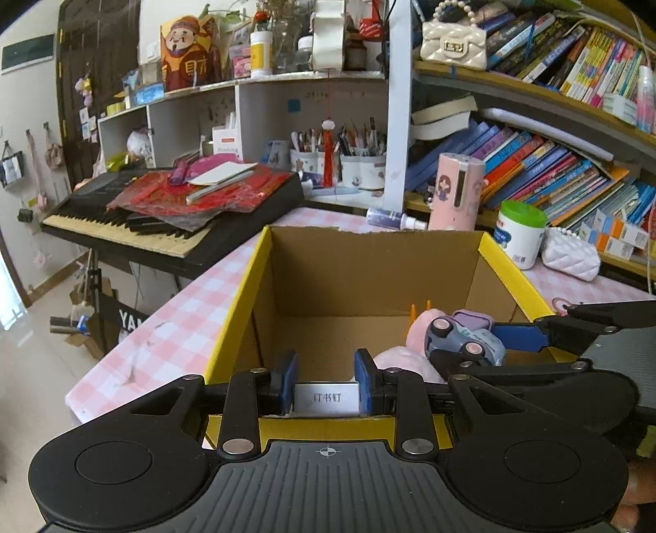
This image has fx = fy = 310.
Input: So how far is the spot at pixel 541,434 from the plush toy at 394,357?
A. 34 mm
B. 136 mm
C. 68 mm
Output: B.
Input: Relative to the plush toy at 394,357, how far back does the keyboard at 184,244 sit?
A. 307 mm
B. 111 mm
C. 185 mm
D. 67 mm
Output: A.
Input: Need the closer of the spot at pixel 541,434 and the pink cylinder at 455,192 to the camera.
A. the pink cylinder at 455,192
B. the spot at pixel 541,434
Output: B.
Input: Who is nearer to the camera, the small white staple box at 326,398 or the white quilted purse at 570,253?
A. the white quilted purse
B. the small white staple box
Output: B.
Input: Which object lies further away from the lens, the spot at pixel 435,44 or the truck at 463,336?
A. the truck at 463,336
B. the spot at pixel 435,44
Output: B.
